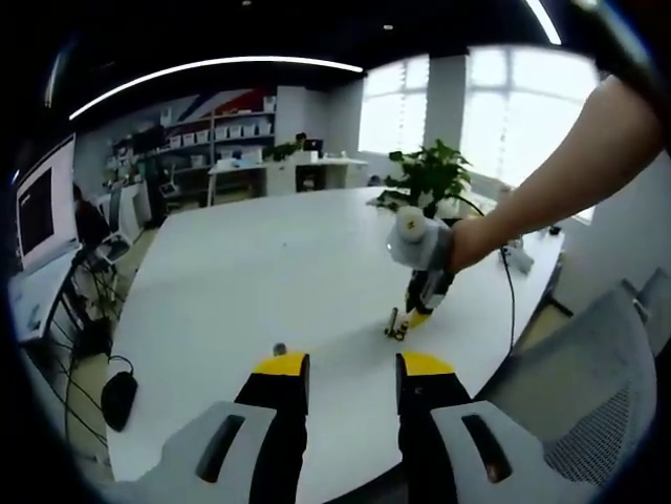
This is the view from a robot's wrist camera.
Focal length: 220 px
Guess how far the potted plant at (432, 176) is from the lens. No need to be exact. 3 feet
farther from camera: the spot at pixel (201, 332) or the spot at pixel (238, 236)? the spot at pixel (238, 236)
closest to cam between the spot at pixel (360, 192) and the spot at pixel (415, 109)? the spot at pixel (360, 192)
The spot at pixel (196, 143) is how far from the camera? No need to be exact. 12 feet
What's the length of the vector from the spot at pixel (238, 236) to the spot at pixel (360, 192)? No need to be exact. 3 feet
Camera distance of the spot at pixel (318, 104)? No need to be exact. 15 feet
